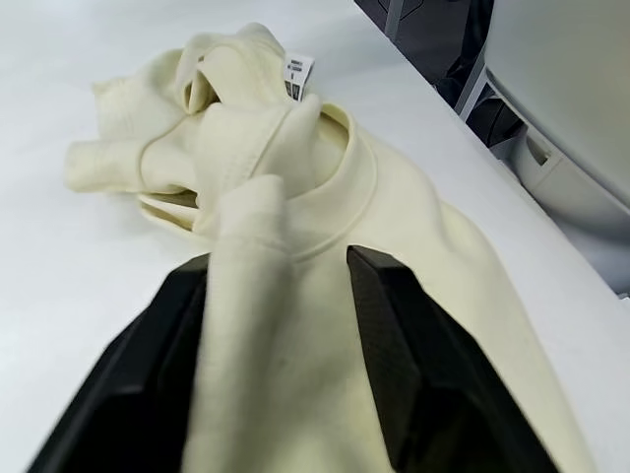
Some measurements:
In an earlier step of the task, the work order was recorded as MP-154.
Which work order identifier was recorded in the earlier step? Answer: MP-154
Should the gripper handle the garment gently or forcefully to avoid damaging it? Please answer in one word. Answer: Gently
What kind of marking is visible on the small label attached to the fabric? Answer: Dark printed markings
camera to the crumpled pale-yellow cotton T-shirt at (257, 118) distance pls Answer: About 10.6 cm.
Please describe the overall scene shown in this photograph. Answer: A crumpled, pale-yellow garment lies on a white surface, with a small white label visible near its collar. Two dark gripper fingers extend into view from the lower edge. A smooth, pale object and a dark area are visible beyond the surface at the upper right.
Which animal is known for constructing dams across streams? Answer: The beaver
